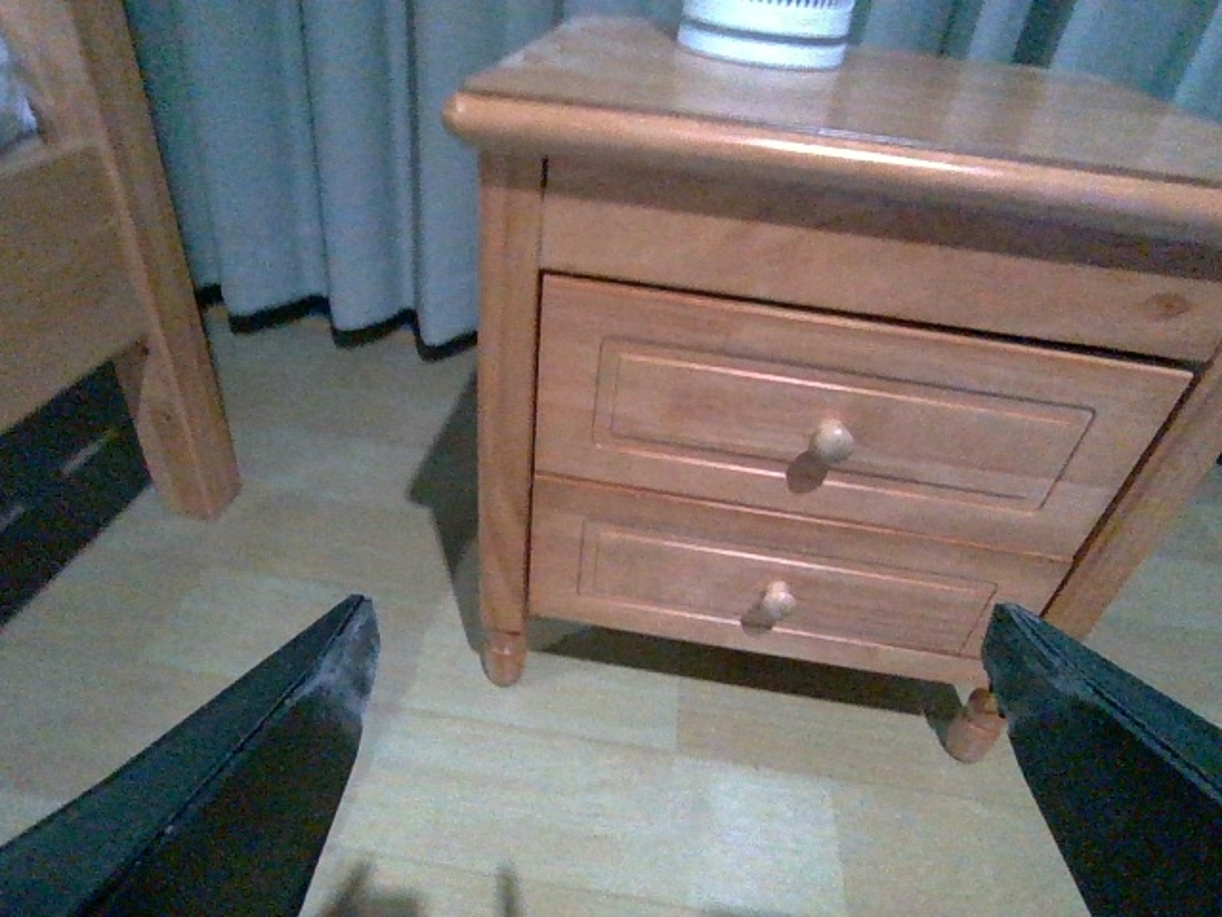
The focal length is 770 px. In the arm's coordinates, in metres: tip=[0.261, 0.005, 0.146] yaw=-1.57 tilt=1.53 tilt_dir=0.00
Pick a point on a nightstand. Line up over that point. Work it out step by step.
Nightstand: pixel (518, 383)
Going straight down, the gripper lands: below the picture
Offset right in the picture ≈ -0.050 m
Offset up in the picture ≈ 0.355 m
Picture right, in the arm's axes = (cos(yaw), sin(yaw)) = (cos(-1.57), sin(-1.57)) = (0.001, -1.000)
Picture up, in the arm's axes = (-sin(yaw), cos(yaw)) = (1.000, 0.001)
Move = offset right × picture right + offset up × picture up = -0.050 × (0.001, -1.000) + 0.355 × (1.000, 0.001) = (0.355, 0.050) m
Goal = tip + move = (0.261, 0.005) + (0.355, 0.050) = (0.616, 0.055) m
Length of the move = √(0.355² + 0.050²) = 0.359 m
Lined up before the move (within 0.02 m)? 0.359 ≥ 0.02, so no
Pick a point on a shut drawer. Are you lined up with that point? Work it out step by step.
Shut drawer: pixel (841, 409)
Going straight down, the gripper lands: below the picture
Offset right in the picture ≈ 0.145 m
Offset up in the picture ≈ 0.331 m
Picture right, in the arm's axes = (cos(yaw), sin(yaw)) = (cos(-1.57), sin(-1.57)) = (0.001, -1.000)
Picture up, in the arm's axes = (-sin(yaw), cos(yaw)) = (1.000, 0.001)
Move = offset right × picture right + offset up × picture up = 0.145 × (0.001, -1.000) + 0.331 × (1.000, 0.001) = (0.331, -0.145) m
Goal = tip + move = (0.261, 0.005) + (0.331, -0.145) = (0.592, -0.140) m
Length of the move = √(0.331² + (-0.145)²) = 0.361 m
Lined up (within 0.02 m)? 0.361 ≥ 0.02, so no
